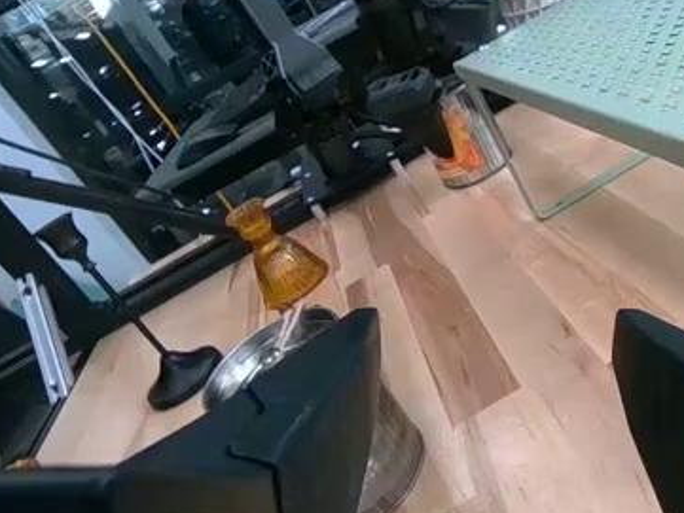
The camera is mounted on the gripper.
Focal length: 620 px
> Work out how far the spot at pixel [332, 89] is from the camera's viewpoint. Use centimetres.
70.9
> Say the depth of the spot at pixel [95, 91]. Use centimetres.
348.4
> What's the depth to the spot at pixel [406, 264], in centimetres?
53.5
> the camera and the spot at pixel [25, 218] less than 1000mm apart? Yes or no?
Yes.
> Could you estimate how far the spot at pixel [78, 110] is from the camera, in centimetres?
349.2
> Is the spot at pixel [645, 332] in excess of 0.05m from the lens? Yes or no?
Yes.
